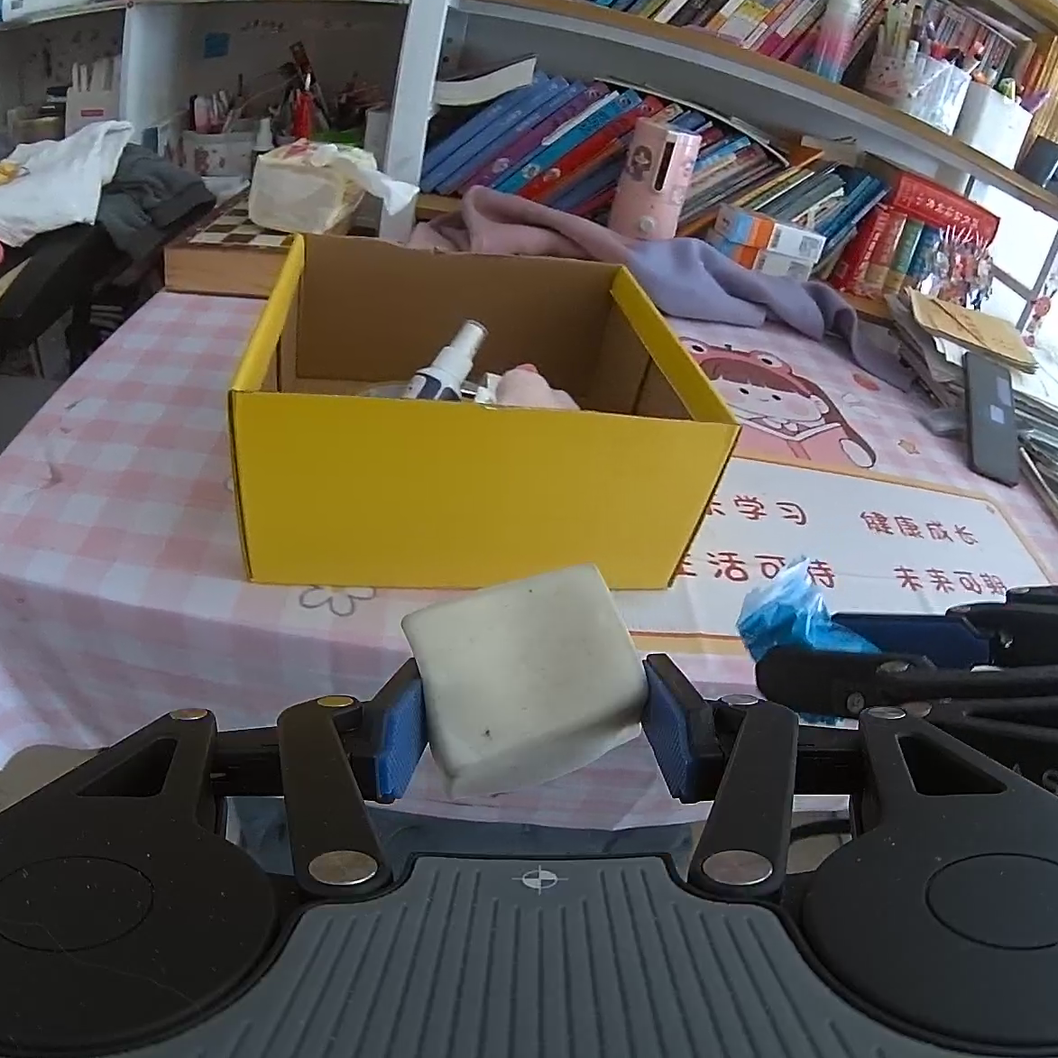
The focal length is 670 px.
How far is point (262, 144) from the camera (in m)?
0.79
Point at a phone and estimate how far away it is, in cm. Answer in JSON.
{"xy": [993, 418], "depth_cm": 65.0}
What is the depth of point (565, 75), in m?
0.84
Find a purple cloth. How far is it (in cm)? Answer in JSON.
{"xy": [686, 265], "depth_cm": 71.7}
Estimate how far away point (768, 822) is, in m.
0.07
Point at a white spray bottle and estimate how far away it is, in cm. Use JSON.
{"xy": [447, 364], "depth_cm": 40.1}
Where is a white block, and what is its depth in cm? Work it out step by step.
Position in the image: (529, 676)
Edge pixels: (505, 583), (555, 777)
Size in pixels = √((555 − 505)² + (777 − 583)²) = 200 px
True size ≈ 4.4 cm
Depth = focal length × true size / size in pixels = 670 × 4.4 / 200 = 14.7 cm
